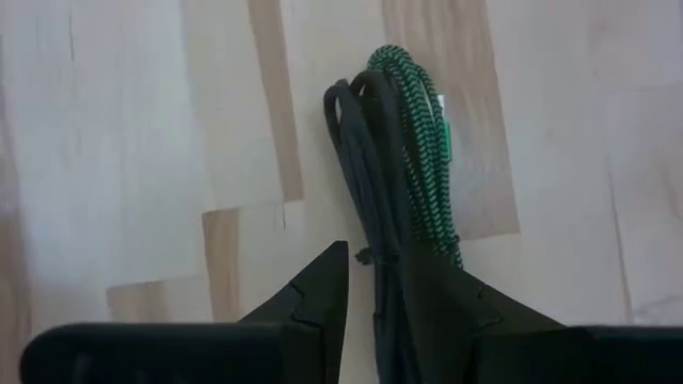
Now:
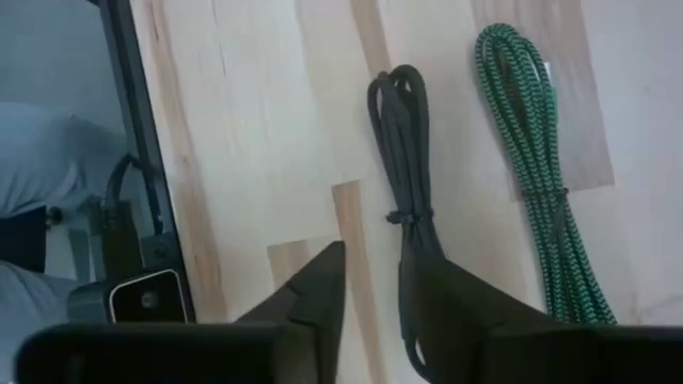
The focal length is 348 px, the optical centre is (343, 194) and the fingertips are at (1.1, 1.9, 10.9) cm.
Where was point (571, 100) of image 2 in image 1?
[479, 139]
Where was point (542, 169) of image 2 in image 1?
[433, 212]
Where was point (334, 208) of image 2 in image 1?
[203, 240]
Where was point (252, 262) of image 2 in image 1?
[83, 308]
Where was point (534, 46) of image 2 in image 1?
[427, 74]
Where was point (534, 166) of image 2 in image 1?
[424, 209]
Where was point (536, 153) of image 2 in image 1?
[426, 193]
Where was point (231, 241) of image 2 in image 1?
[53, 279]
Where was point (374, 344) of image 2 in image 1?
out of view
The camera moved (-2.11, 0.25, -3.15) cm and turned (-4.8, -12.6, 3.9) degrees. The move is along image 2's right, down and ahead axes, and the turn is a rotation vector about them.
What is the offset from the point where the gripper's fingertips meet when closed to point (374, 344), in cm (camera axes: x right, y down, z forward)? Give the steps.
Same point in image 1: out of view, so can't triangulate
Depth by eye ~ 18.6 cm
Right of the camera = (x - centre x) * depth / focal length = (374 - 343) * 18.6 / 348 = 1.7 cm
Down from the camera = (y - centre y) * depth / focal length = (344 - 194) * 18.6 / 348 = 8.0 cm
Offset = (right, down, depth) - fingertips = (1.7, 8.0, 18.6) - (1.1, 1.9, 10.9) = (0.6, 6.1, 7.7) cm
Between the fingers? no
